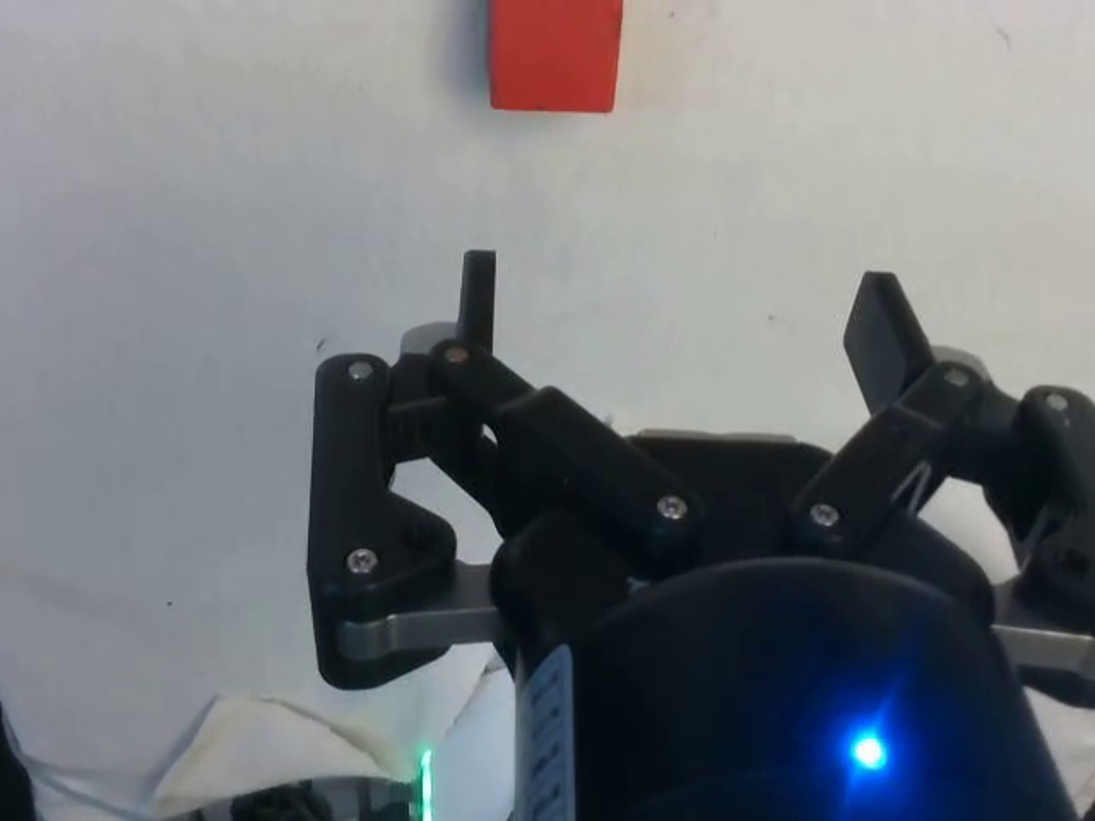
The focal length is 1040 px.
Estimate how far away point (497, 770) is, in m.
0.707
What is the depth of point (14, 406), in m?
0.532
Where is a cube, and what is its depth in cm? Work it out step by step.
Position in the image: (555, 52)
Edges: (485, 56), (618, 56)
Span in pixels = 618 − 485 = 133 px
Physical span ≈ 5.0 cm
Depth = focal length × physical span ÷ span in pixels = 1040 × 5.0 ÷ 133 = 39.1 cm
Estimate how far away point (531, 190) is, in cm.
48.1
